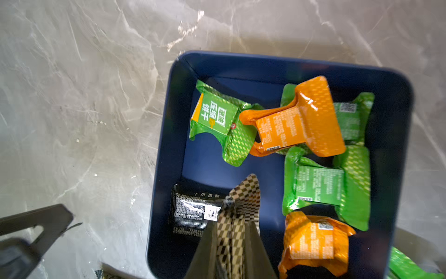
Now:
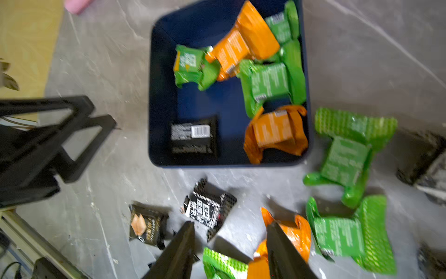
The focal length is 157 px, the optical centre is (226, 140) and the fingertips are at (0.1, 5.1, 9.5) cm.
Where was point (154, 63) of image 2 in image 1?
[170, 107]
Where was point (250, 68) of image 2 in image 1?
[299, 156]
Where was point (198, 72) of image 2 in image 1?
[226, 135]
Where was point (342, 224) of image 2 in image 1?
out of view
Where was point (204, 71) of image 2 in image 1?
[234, 135]
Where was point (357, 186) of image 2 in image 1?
out of view
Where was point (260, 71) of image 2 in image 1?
[312, 167]
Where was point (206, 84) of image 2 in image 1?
[236, 159]
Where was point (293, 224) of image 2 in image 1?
out of view
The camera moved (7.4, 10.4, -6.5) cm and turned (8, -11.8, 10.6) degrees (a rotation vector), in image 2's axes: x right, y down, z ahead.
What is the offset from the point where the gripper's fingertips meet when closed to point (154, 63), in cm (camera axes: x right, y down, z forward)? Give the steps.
Same point in image 1: (170, 107)
Lens distortion: small
Without the rotation = (170, 107) rotated by (-8, 11.8, -10.6) degrees = (202, 138)
Shift in y = 138 - 63 = 75 px
Pixels from centre = 138 - 140 = -2 px
Depth = (focal length × move down - pixels from centre × move ahead) / shift = (157 × 10.4 - (-2) × (-6.5)) / 75 = (1632.8 - 13) / 75 = 1619.8 / 75 = 21.6 cm
Right of the camera ≈ -10.0 cm
Down from the camera ≈ -9.9 cm
From the fingertips = (right, down, depth) - fingertips = (-10.0, -9.9, 21.6) - (0.1, 5.1, 9.5) = (-10.1, -15.0, 12.1) cm
Between the fingers? no
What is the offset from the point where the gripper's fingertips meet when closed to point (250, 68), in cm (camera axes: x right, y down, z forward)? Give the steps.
Same point in image 1: (299, 156)
Lens distortion: small
Without the rotation = (299, 156) rotated by (-8, 11.8, -10.6) degrees = (349, 163)
Shift in x = 349 - 250 = 99 px
Pixels from centre = 349 - 226 = 123 px
Depth = (focal length × move right - pixels from centre × move ahead) / shift = (157 × 7.4 - 123 × (-6.5)) / 99 = (1161.8 - (-799.5)) / 99 = 1961.3 / 99 = 19.8 cm
Right of the camera ≈ 3.1 cm
Down from the camera ≈ -8.5 cm
From the fingertips = (right, down, depth) - fingertips = (3.1, -8.5, 19.8) - (0.1, 5.1, 9.5) = (3.0, -13.6, 10.3) cm
Between the fingers? no
